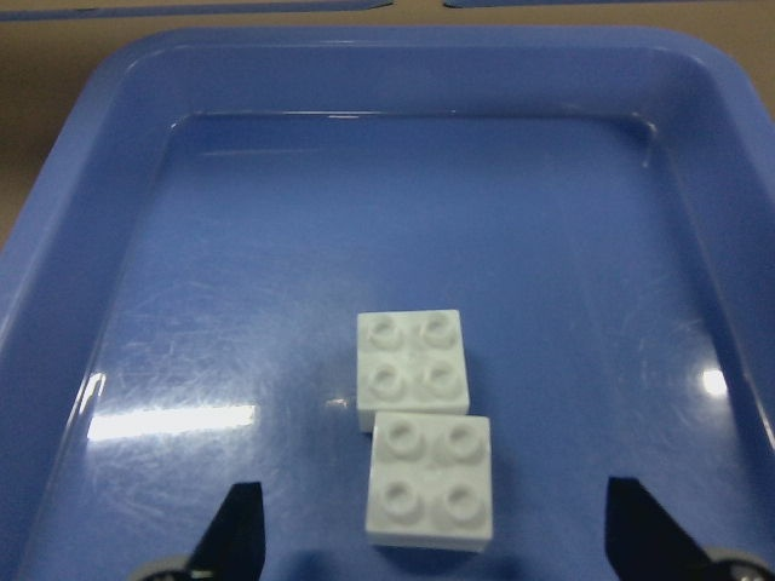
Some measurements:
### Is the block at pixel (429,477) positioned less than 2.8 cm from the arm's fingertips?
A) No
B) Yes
B

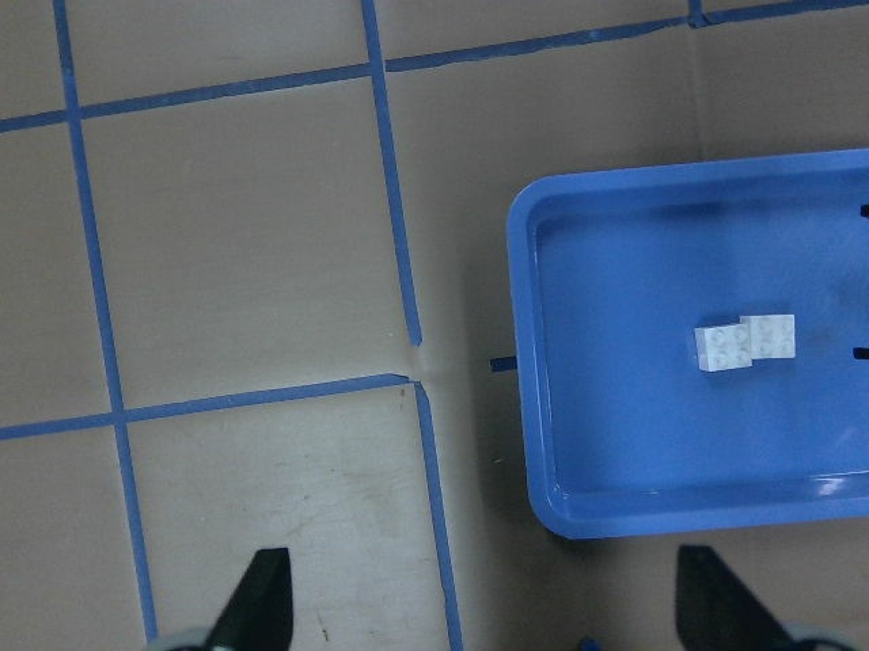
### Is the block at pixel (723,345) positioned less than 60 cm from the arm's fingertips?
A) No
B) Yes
B

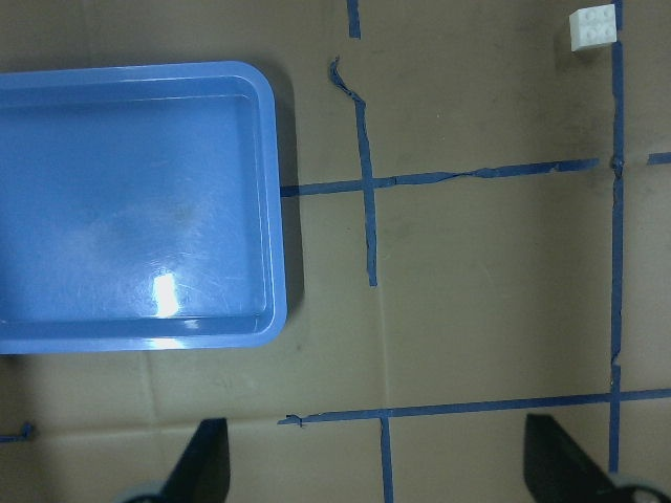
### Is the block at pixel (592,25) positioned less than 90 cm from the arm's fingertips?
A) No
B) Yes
B

